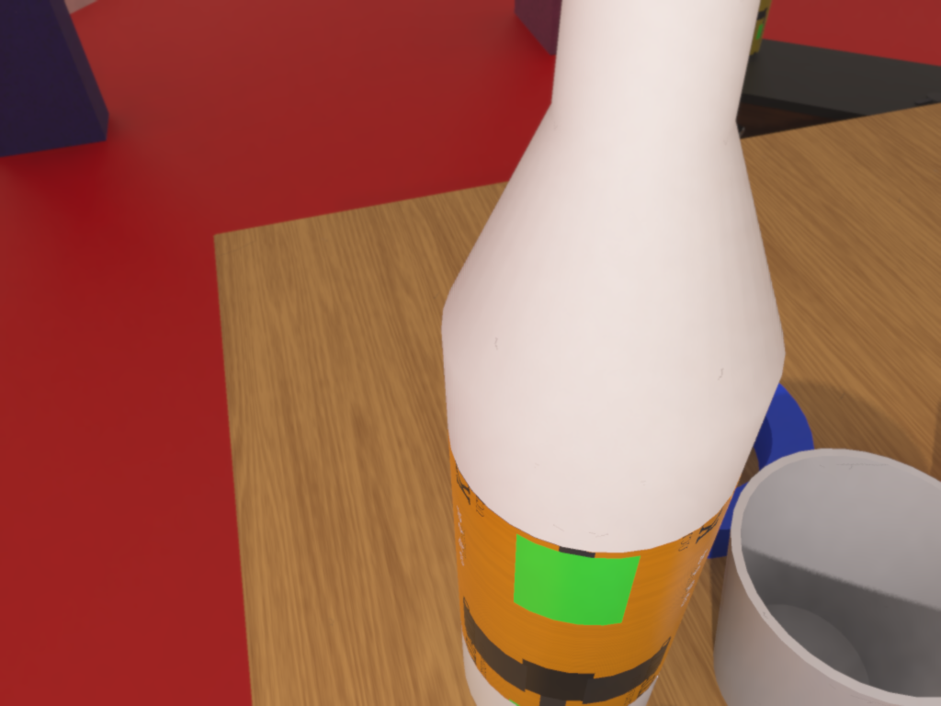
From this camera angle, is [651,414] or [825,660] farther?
[825,660]

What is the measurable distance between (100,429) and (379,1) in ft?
6.293

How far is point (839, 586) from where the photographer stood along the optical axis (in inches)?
11.58

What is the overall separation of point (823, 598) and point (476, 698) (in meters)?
0.145

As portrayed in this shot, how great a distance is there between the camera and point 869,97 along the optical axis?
3.498ft

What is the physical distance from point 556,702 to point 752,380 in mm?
142

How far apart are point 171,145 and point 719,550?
6.443 ft

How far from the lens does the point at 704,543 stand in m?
0.184

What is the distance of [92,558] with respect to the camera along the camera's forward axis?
44.30 inches

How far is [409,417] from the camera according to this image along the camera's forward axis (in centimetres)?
39.1

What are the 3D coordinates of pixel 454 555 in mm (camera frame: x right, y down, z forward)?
(-7, 91, 335)

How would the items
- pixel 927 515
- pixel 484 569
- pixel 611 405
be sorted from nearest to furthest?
pixel 611 405 < pixel 484 569 < pixel 927 515

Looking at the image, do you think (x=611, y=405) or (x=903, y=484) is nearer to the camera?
(x=611, y=405)

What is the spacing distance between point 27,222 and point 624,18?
194.8 centimetres

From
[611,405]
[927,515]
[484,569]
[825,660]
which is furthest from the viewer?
[825,660]

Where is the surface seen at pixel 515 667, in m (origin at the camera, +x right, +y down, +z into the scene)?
(0.014, 0.097, 0.230)

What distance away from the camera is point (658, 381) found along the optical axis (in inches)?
5.39

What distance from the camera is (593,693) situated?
230mm

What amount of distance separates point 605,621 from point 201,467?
115.5 centimetres

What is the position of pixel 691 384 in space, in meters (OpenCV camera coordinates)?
(0.041, 0.006, 0.139)

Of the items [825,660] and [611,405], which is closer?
[611,405]

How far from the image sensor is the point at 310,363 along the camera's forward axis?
0.419 meters

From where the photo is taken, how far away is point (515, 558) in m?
0.184
